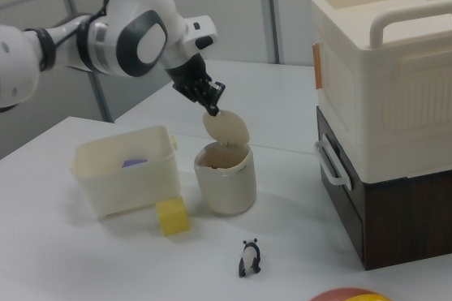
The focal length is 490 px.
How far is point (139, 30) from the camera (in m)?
0.78
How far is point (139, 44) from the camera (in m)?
0.79
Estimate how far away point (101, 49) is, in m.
0.79
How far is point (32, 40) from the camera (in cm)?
75.3
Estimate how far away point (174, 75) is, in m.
0.94
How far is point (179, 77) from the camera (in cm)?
94.5
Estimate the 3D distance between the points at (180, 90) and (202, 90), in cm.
6.7
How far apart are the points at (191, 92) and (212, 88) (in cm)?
5.5
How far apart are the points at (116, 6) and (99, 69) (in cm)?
10.8
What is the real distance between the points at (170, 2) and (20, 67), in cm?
31.1
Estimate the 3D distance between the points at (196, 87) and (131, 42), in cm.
22.5
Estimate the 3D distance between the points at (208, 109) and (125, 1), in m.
0.33
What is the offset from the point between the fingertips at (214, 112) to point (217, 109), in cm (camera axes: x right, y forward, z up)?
0.7, -1.5, 0.5
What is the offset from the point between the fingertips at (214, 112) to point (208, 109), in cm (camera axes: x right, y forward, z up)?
-1.2, -1.9, 0.3
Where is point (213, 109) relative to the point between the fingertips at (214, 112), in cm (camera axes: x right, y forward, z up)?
-0.1, -2.4, 0.4
